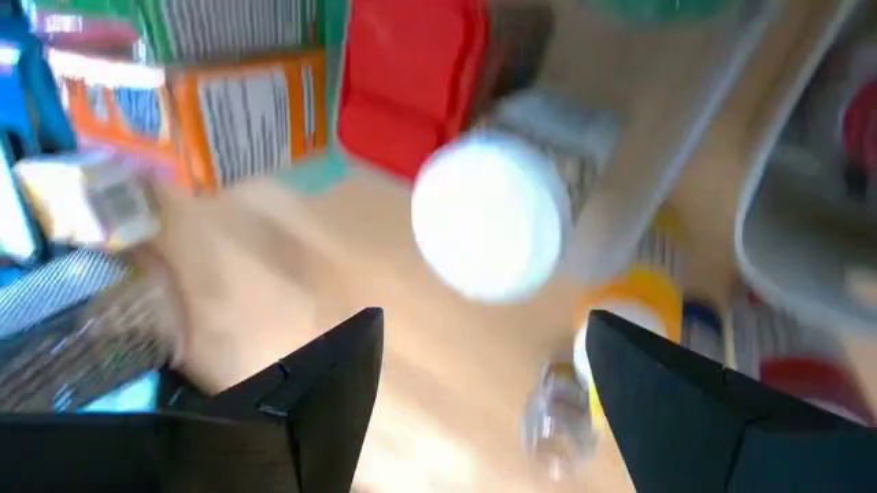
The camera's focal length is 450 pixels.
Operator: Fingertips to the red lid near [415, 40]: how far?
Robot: 3.5 inches.
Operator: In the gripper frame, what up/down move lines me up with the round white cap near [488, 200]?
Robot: 1.1 inches up.
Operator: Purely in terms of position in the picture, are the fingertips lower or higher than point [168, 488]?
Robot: Higher.
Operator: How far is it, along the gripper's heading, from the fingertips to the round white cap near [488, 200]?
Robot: 0.8 inches.
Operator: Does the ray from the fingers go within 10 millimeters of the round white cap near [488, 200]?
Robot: No.
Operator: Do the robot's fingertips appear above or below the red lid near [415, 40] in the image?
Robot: Below.
